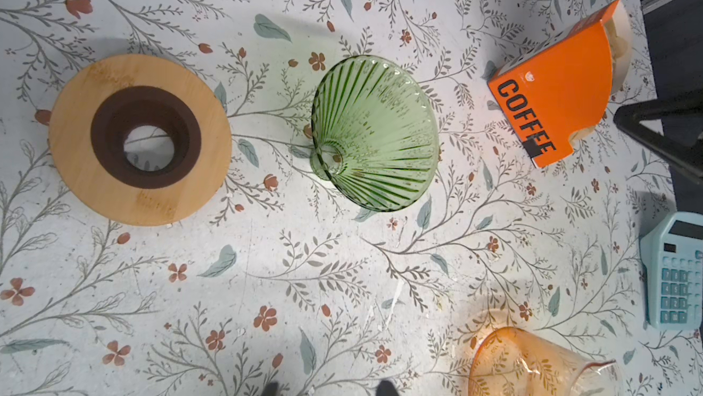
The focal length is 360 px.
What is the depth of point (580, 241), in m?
0.43
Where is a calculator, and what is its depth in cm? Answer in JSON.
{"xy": [672, 245], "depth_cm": 47.7}
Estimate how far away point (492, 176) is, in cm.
38.5
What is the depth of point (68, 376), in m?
0.21
